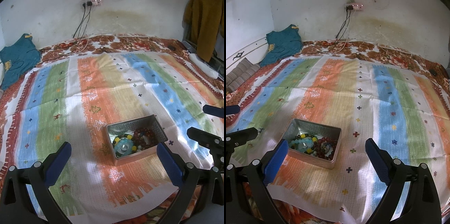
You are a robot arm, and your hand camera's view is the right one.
* **camera range to the teal shirt seen at column 282, row 43:** 79 centimetres
* **pixel column 365, row 179 distance from viewpoint:** 21 centimetres
* **the striped cloth seen at column 389, row 103–the open metal tin seen at column 294, row 125 distance:** 37 centimetres
* **the open metal tin seen at column 294, row 125 observed depth:** 29 centimetres
* **how much farther pixel column 368, row 65 is than the striped cloth seen at column 389, row 103:** 24 centimetres
* **distance camera to pixel column 315, row 133:** 30 centimetres
